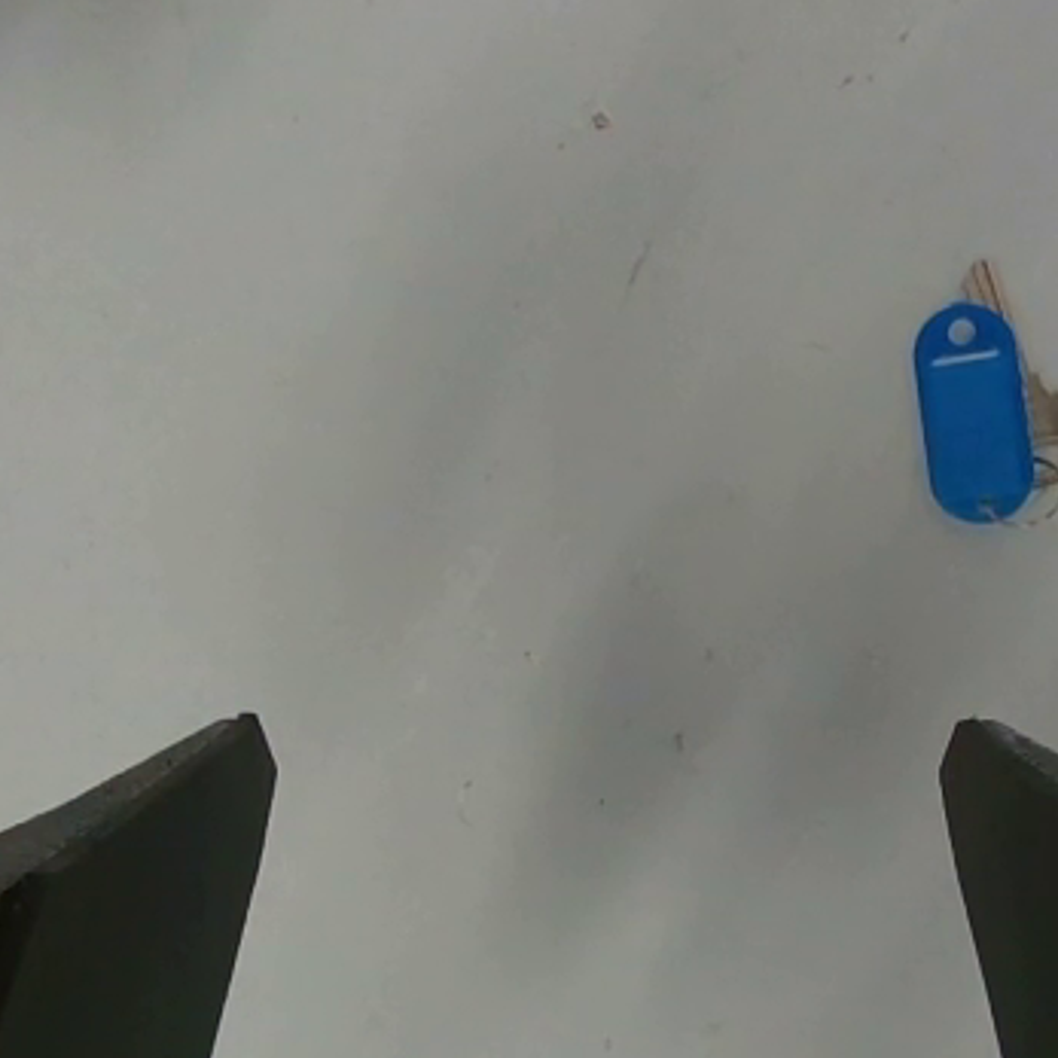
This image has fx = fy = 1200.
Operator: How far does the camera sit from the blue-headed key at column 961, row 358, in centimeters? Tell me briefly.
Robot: Around 26.0 cm.
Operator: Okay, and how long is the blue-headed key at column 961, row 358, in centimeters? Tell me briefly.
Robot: That's around 4.8 cm.
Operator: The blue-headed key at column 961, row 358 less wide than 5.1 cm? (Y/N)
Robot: Y
